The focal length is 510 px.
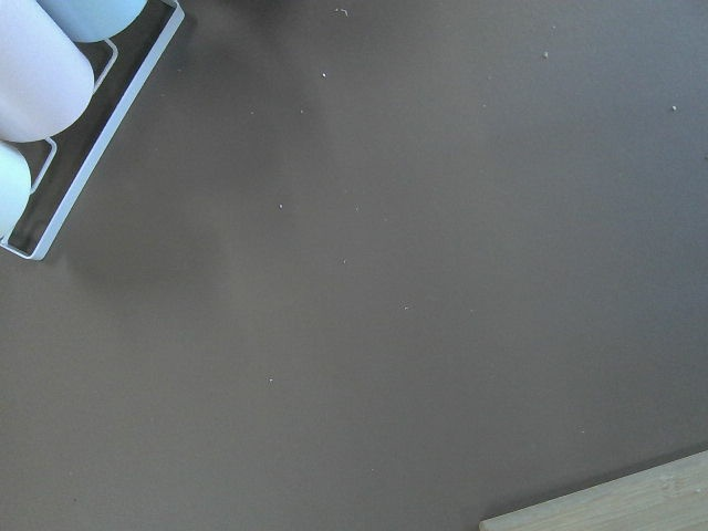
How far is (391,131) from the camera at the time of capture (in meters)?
0.415

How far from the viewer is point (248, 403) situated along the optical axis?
0.395 metres

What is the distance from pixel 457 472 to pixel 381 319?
131mm

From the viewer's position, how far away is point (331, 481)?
392mm

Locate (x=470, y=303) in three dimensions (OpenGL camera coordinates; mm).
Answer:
(92, -28, -406)

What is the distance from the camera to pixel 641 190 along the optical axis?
417 millimetres

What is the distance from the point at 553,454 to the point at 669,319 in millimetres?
142

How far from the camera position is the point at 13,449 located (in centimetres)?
38.7

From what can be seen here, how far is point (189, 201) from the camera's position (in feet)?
1.333

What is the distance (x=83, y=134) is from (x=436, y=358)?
1.081 feet

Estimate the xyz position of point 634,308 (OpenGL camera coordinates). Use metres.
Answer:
(0.223, -0.032, -0.410)

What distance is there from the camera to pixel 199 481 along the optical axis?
0.389 m

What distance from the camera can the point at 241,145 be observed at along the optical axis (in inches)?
16.18

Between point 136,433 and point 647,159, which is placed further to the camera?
point 647,159

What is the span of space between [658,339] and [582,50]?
0.799 feet

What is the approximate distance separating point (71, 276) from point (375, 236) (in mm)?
239

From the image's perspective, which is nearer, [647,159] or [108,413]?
[108,413]

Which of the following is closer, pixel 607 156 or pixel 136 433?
pixel 136 433

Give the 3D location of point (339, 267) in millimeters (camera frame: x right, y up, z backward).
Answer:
(-12, 1, -405)

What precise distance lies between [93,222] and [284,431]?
22.1 centimetres

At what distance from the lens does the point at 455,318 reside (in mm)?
405
